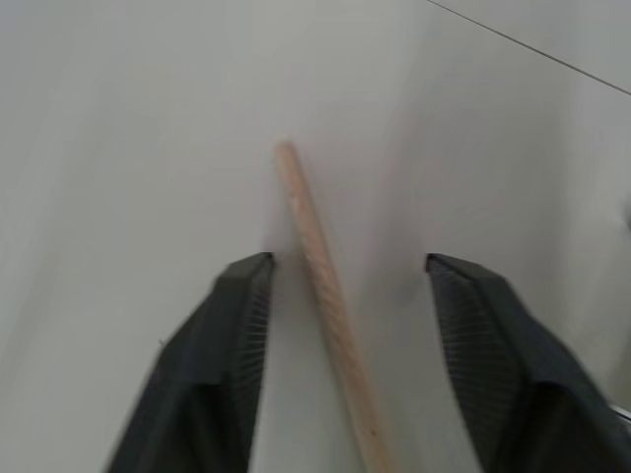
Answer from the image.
How far away from the viewer does the wooden chopsticks at (324, 306) sit?
Answer: 0.097 m
How far back from the lens is the point at (373, 319)?
Answer: 0.099 m
whats closer to the camera the point at (147, 391) or the point at (292, 186)
Answer: the point at (147, 391)
Give the depth of the point at (286, 169) relative to the camera.
Answer: 0.106 m
depth from camera for the point at (368, 156)
Answer: 0.111 m
Is the point at (432, 115) more distant from the camera than 0.2 m?
Answer: no
Depth estimate for the point at (436, 289), please.
Answer: 0.099 m
